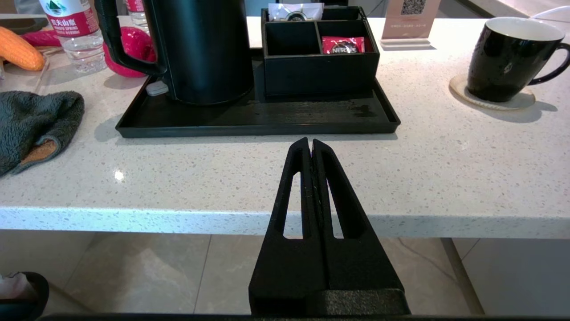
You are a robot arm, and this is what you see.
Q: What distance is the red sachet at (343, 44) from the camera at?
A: Around 0.449 meters.
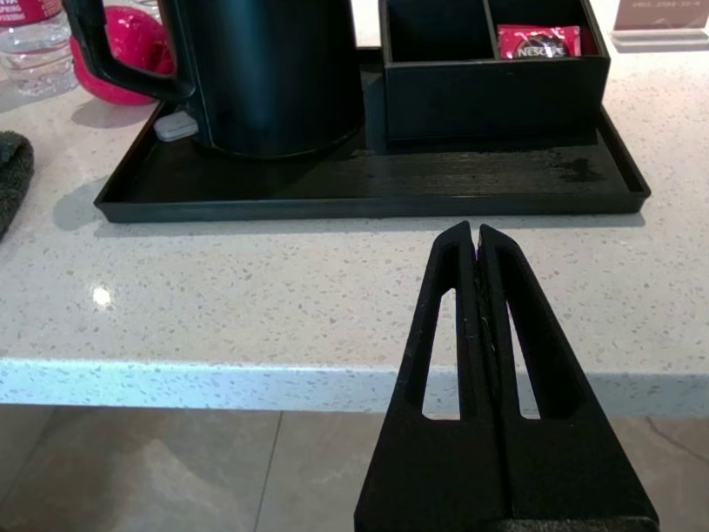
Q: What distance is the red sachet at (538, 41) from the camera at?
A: Around 0.437 meters.
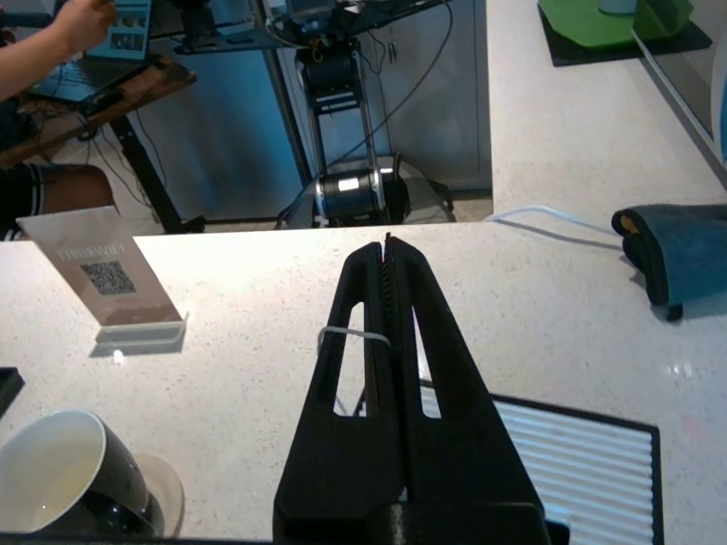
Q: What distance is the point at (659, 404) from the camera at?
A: Around 0.381 meters.
